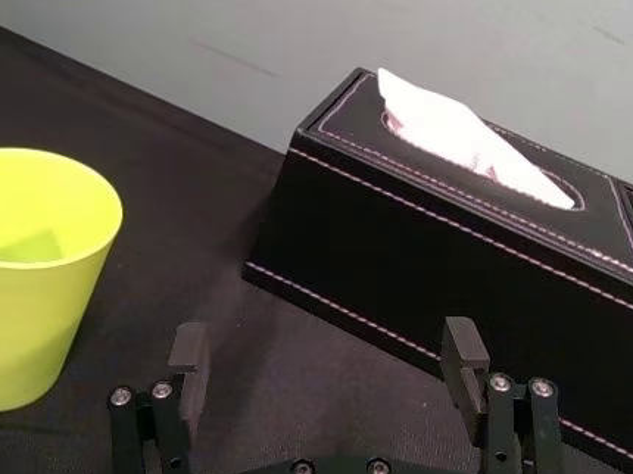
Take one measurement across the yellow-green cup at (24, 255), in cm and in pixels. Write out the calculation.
Real size ≈ 9.3 cm
Opposite edges: (8, 149), (45, 392)
Apparent size = √((45 − 8)² + (392 − 149)²) = 246 px
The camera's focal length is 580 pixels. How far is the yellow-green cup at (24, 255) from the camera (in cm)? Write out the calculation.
Distance from the camera = focal length × real size / apparent size = 580 × 9.3 / 246 = 21.9 cm
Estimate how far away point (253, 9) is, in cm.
68.2
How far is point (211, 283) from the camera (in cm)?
30.6
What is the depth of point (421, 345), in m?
0.293
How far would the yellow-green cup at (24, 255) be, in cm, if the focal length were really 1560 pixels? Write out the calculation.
Distance from the camera = focal length × real size / apparent size = 1560 × 9.3 / 246 = 59.0 cm
